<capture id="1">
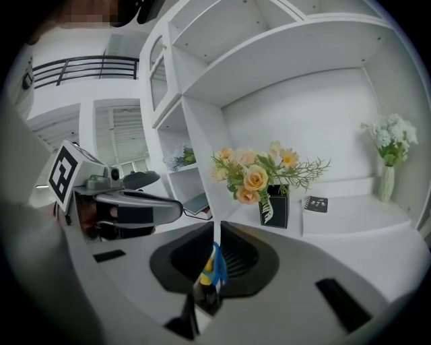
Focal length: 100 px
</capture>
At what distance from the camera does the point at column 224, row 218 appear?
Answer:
41 cm.
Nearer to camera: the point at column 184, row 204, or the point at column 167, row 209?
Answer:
The point at column 167, row 209.
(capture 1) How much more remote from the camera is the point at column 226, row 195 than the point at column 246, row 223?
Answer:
8 cm.
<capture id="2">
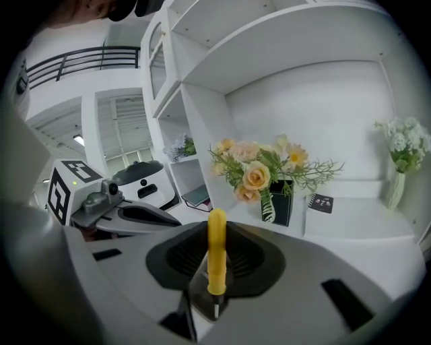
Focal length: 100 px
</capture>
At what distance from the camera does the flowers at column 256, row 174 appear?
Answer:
13 cm.
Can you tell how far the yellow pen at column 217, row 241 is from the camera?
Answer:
10 cm.
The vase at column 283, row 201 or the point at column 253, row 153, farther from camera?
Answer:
The vase at column 283, row 201.
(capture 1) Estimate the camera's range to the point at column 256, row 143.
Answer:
44 cm.
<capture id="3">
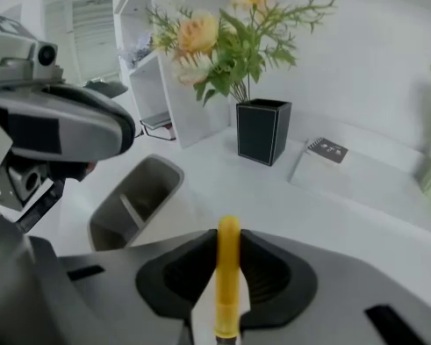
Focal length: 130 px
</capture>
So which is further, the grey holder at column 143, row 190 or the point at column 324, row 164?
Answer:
The point at column 324, row 164.
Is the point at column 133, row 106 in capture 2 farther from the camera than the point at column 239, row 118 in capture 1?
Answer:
Yes.
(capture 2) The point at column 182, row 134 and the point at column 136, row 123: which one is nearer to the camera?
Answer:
The point at column 182, row 134.
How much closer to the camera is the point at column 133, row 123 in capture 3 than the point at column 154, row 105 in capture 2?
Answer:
32 cm.
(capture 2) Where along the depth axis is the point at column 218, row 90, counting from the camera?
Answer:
37 cm.
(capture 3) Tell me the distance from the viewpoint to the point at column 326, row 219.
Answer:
15 cm.
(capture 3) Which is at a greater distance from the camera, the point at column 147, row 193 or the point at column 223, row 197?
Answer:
The point at column 223, row 197.
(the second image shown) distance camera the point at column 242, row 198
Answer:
16 cm.
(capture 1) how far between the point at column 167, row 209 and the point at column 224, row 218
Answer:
34 cm.
